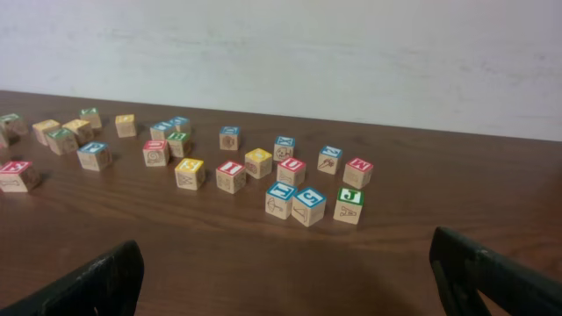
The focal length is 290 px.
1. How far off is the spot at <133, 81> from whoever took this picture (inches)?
It's 24.8in away.
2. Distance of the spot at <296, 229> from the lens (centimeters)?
33.8cm.
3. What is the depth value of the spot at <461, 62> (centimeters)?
Roughly 53.2cm.
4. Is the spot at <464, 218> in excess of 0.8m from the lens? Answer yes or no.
no
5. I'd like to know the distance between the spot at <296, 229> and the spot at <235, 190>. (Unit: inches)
roughly 4.1in
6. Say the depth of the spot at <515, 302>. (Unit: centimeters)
The depth is 6.2cm.
